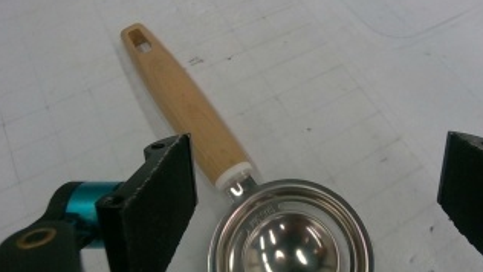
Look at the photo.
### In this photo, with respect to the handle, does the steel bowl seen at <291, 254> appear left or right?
right

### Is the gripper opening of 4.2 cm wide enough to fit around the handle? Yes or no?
yes

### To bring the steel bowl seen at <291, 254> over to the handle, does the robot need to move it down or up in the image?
up

